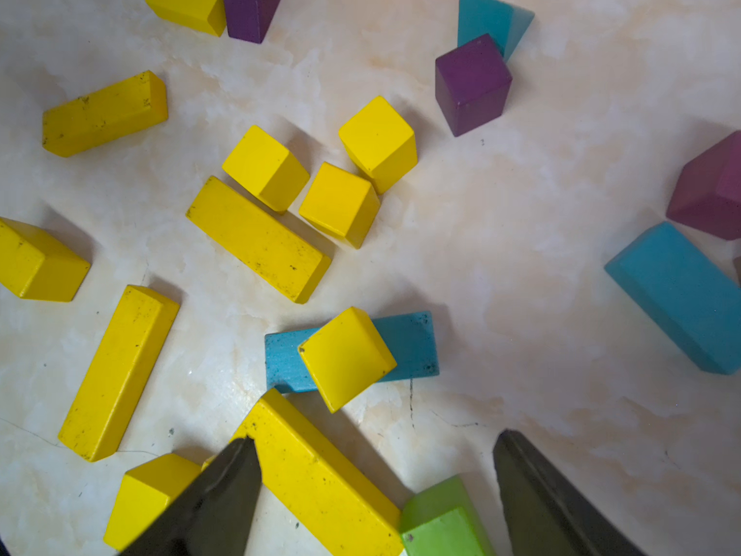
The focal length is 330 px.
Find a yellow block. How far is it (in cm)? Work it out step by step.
Pixel: (128, 106)
Opposite edges: (42, 140), (165, 92)
Span in the image = sqrt((165 - 42)^2 + (140 - 92)^2) = 132 px
Real span: about 9.5 cm
Distance from the camera = focal length * real span / span in the image = 330 * 9.5 / 132 = 23.8 cm
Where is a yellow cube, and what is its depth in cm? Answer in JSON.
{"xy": [31, 262], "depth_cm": 19.8}
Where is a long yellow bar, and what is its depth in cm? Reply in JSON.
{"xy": [312, 479], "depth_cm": 15.2}
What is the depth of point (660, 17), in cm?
18.2
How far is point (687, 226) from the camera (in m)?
0.162
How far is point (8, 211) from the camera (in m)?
0.247
